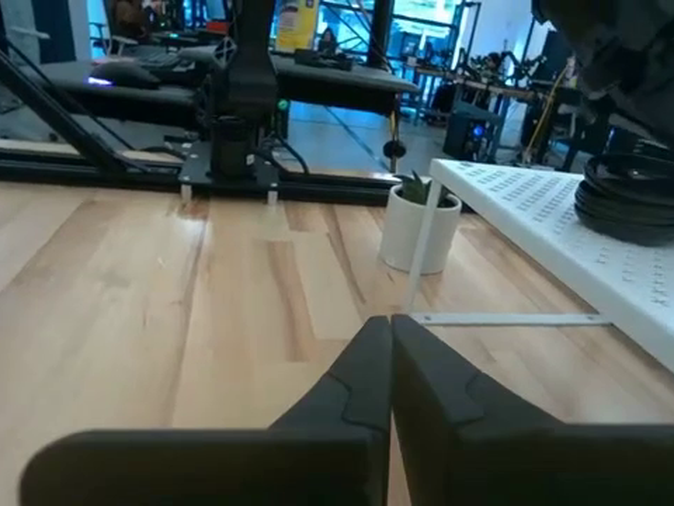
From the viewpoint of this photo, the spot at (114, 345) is 31cm away.
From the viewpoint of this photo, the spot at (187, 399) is 28cm away.
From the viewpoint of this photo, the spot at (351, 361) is 8cm away.
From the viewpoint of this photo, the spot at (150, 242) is 45cm away.
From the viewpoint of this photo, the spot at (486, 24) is 402cm away.
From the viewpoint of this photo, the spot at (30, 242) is 42cm away.
